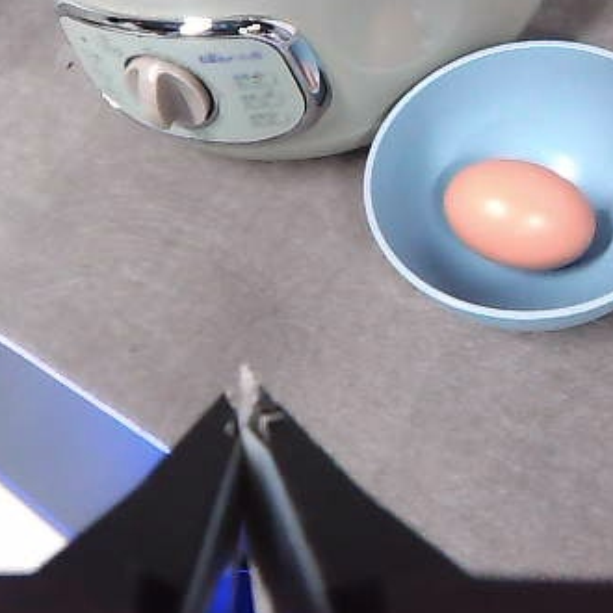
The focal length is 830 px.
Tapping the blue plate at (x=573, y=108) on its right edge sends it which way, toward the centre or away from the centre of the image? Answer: toward the centre
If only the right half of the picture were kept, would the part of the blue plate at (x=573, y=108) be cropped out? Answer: no
